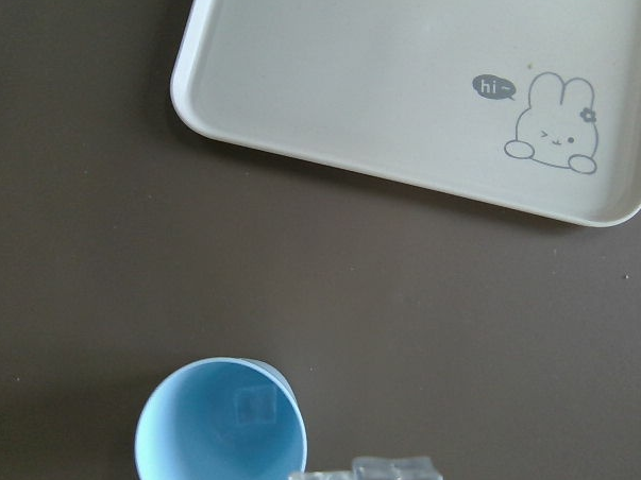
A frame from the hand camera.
How far from the camera would you say pixel x=402, y=309 is in m? Just the number.
Answer:
0.308
Can you tell how far pixel x=384, y=439 is from the camera in m? Just the number.
Answer:
0.298
What is the depth value of pixel x=607, y=98 in m? Just the number.
Answer:
0.323
I want to know how far pixel x=384, y=439 is from pixel x=168, y=246. [m] Just the number.
Answer:
0.180
Work out how far pixel x=485, y=178 is from the camera's viewpoint. [m] Just the number.
Answer:
0.316
How far off is pixel x=338, y=382 from whoever took this picture in m? Just the number.
Answer:
0.302
At what distance from the camera does pixel x=93, y=36 appear in m? Just the number.
Answer:
0.331
Please verify whether the lens is less than 0.18 m from pixel x=168, y=246.
Answer:
No
